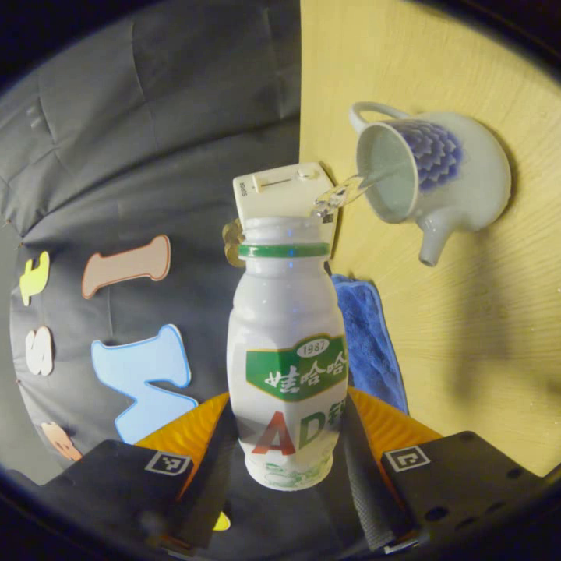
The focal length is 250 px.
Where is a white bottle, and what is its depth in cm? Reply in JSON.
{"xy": [289, 365], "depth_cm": 8.9}
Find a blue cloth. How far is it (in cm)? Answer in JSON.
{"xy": [375, 372], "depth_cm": 35.6}
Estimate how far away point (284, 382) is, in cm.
9.0
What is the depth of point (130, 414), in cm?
45.4
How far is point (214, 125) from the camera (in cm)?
53.5
